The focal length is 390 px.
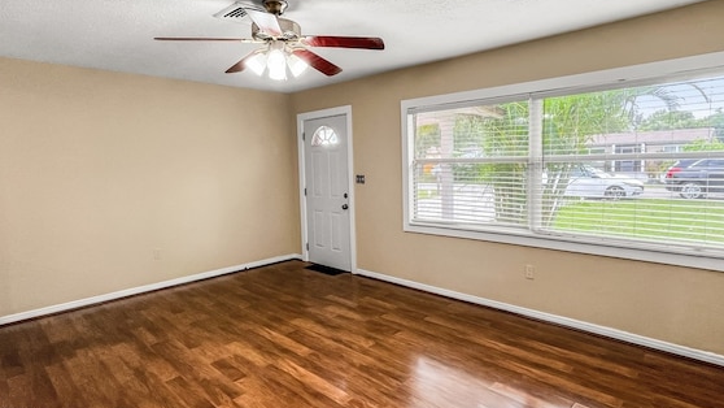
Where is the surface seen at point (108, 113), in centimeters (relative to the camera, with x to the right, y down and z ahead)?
(-258, -92, 406)

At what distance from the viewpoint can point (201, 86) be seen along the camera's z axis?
4.71 meters

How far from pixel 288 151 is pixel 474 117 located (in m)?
2.86

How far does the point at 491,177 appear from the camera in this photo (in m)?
3.64

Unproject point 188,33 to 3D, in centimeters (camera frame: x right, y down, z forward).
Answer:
(-127, -126, 290)

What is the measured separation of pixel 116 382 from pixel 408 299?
2479 mm

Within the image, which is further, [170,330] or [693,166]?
[170,330]

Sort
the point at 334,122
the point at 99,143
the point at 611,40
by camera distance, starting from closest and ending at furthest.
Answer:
the point at 611,40 < the point at 99,143 < the point at 334,122

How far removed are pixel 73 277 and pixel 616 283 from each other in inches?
192

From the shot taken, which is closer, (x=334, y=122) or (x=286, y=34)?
(x=286, y=34)

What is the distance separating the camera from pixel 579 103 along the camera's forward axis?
3.03m

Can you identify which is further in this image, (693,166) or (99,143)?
(99,143)

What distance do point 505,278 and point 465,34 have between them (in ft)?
7.04

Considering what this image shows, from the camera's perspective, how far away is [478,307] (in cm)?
372

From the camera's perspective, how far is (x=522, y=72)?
328 cm

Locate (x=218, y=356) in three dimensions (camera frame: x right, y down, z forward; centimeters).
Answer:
(-104, 110, 291)

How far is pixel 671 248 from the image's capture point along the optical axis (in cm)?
267

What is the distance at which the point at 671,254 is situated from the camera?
2.67 meters

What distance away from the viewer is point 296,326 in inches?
134

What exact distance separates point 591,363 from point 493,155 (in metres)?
1.82

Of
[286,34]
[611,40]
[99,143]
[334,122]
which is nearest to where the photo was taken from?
[286,34]

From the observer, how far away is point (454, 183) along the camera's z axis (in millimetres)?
3937

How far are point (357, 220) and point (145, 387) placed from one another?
282 centimetres
